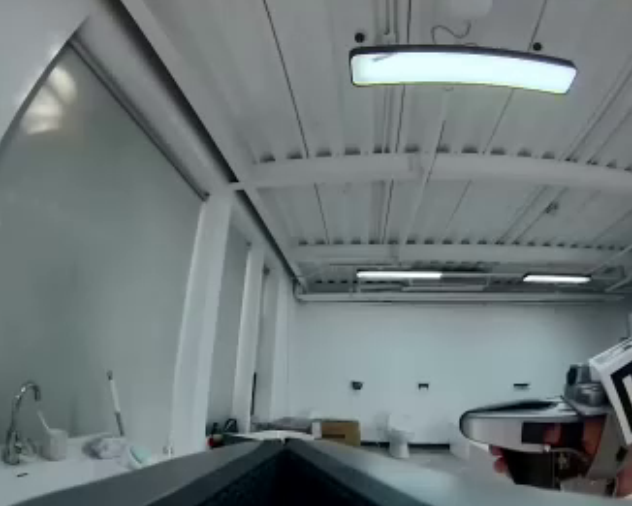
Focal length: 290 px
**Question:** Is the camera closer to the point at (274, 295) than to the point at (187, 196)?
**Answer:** Nope.

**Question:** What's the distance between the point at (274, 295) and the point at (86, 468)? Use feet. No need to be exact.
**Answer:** 10

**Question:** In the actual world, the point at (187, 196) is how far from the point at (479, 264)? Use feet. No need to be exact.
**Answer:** 14

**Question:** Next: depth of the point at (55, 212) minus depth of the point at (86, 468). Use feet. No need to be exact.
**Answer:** 1

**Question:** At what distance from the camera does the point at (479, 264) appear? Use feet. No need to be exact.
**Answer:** 14

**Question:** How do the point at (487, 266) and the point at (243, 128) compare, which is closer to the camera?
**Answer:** point at (243, 128)

